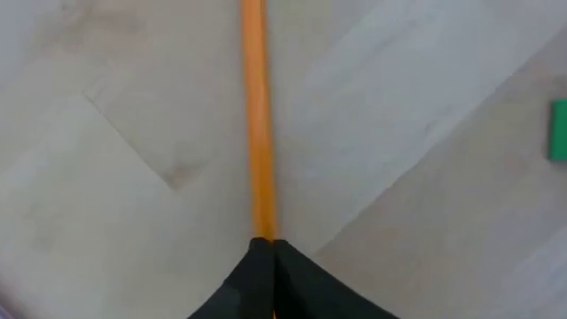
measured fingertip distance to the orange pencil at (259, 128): 1.6 in
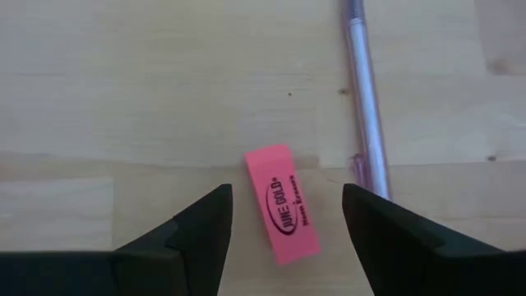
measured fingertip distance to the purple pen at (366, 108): 2.2 in
